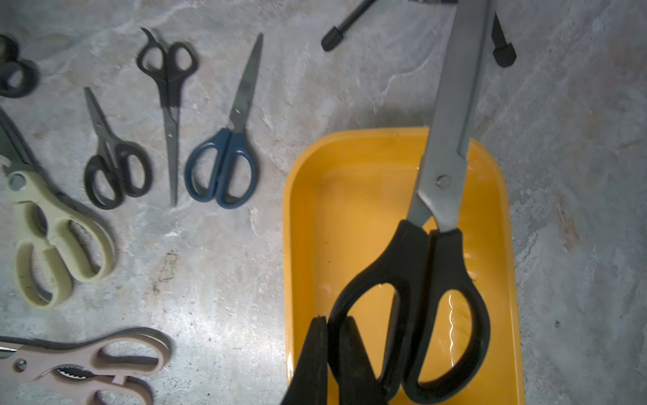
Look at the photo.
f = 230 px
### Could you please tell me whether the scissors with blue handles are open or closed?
They are closed.

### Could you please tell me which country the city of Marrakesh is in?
Morocco.

### How far into the scene is the yellow storage box located at 349,210, counting from the camera in cm?
22.4 centimetres

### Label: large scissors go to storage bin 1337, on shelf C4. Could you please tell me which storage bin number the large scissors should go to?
The large scissors should go to storage bin 1337.

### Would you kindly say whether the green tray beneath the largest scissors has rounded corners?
The tray is yellow, with rounded corners.

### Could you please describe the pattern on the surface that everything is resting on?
It has a mottled, marble-like pattern in grey with paler veins.

### So how far away from us is the point at 503,218 in this picture in cm?
16.5 centimetres

